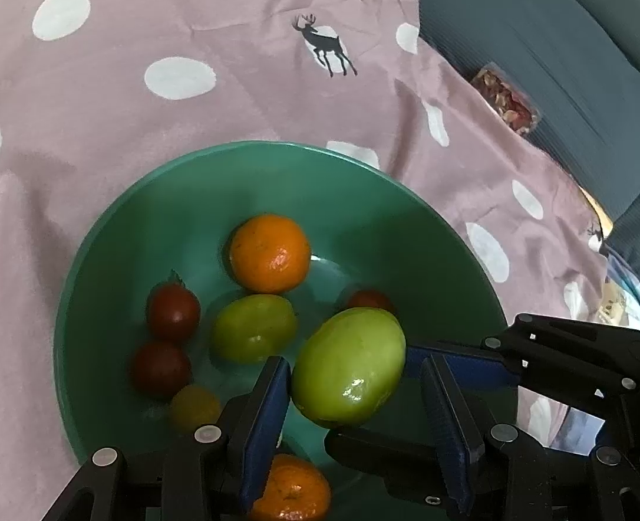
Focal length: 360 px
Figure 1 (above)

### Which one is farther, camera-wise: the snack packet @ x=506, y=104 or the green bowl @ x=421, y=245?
the snack packet

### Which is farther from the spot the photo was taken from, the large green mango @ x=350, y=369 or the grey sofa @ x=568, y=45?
the grey sofa

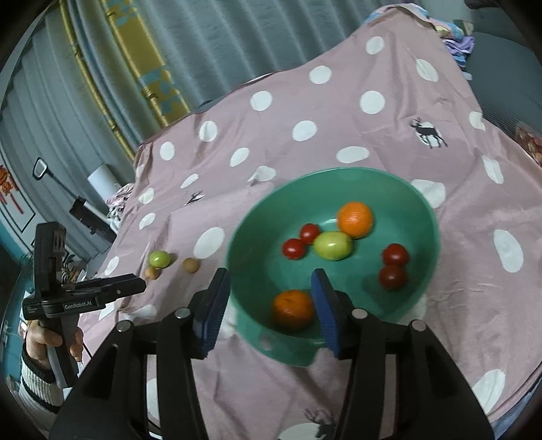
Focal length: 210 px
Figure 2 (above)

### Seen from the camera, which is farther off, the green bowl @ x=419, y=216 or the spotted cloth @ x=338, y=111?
the spotted cloth

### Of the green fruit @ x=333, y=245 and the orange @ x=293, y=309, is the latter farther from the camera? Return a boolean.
false

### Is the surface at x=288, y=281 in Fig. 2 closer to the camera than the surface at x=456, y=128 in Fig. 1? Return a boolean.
true

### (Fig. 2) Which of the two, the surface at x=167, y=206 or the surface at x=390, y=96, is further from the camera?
the surface at x=167, y=206

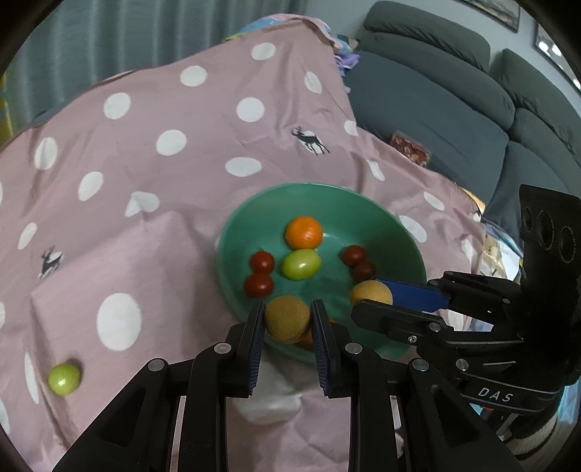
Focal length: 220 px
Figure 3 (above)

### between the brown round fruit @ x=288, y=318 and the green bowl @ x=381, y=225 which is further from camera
the green bowl

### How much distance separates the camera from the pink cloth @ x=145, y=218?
approximately 0.254 m

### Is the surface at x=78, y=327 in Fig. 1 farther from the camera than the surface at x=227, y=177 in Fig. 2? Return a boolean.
false

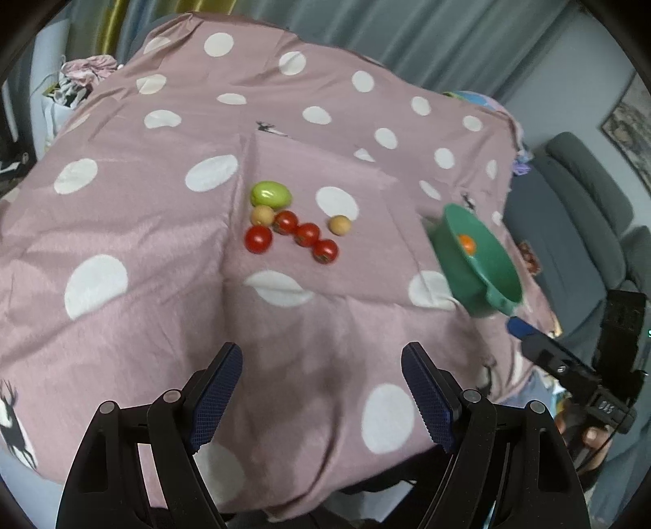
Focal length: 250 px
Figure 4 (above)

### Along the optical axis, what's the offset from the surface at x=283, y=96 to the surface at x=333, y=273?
approximately -0.199 m

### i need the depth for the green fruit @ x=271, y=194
approximately 0.267 m

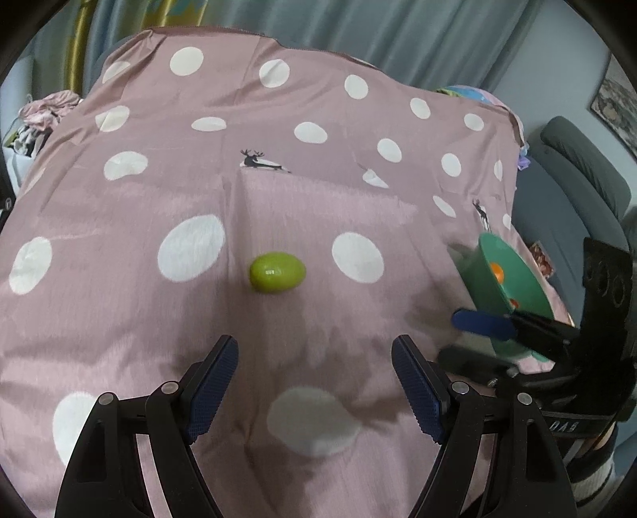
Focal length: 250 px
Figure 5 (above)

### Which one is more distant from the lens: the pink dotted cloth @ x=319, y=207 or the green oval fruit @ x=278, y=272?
the pink dotted cloth

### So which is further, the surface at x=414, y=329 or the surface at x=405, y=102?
the surface at x=405, y=102

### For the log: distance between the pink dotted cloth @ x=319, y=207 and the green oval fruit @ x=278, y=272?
approximately 0.130 m

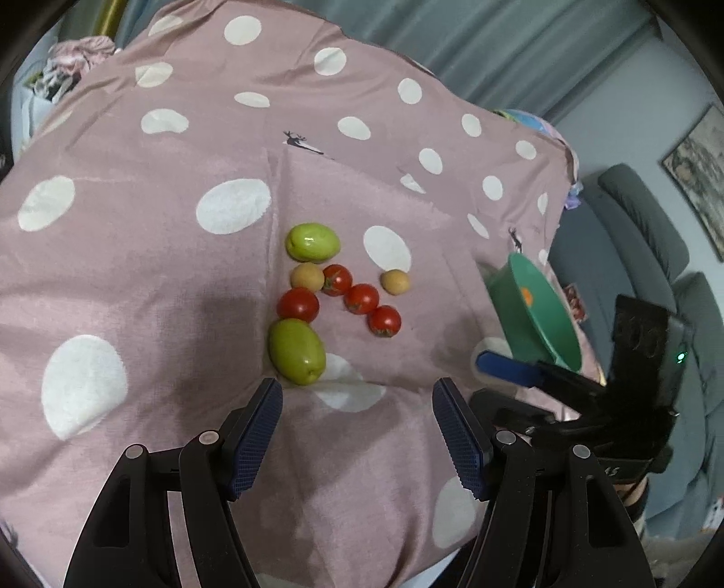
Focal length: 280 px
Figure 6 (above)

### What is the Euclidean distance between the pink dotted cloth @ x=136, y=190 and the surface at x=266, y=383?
approximately 0.222 m

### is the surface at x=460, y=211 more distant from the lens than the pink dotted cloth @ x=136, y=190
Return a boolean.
true

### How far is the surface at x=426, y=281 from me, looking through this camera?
approximately 0.327 m

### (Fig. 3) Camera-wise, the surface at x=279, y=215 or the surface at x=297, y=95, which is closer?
the surface at x=279, y=215

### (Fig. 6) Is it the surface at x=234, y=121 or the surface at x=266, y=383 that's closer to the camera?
the surface at x=266, y=383

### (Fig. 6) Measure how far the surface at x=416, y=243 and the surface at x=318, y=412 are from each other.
approximately 0.269 m

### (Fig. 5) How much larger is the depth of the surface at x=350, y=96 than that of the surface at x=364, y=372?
approximately 0.262 m

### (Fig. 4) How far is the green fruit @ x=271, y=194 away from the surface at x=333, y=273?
approximately 0.113 m

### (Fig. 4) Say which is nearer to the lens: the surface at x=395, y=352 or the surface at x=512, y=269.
the surface at x=395, y=352

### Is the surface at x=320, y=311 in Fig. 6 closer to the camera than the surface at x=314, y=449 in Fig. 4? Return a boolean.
false

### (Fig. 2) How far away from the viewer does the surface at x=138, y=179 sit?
approximately 0.680 m

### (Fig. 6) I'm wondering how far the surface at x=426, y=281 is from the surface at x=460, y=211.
approximately 0.298 m

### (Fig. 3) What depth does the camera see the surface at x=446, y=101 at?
approximately 0.488 m

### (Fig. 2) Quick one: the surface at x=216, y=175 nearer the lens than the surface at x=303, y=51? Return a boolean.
true

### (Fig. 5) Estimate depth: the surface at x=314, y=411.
approximately 0.163 m

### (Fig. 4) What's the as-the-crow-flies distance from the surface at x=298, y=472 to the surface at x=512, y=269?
approximately 0.467 m

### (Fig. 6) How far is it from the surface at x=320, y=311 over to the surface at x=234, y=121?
approximately 0.308 m

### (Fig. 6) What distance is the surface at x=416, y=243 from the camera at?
approximately 0.356 m

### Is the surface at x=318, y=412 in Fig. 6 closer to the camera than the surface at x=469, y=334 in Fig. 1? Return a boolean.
true

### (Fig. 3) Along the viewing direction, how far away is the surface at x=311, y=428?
approximately 0.149 m

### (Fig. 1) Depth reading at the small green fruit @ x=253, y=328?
approximately 0.175 m

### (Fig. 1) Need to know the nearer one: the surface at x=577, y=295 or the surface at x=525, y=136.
the surface at x=577, y=295

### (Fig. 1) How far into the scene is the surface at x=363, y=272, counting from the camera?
approximately 0.234 m

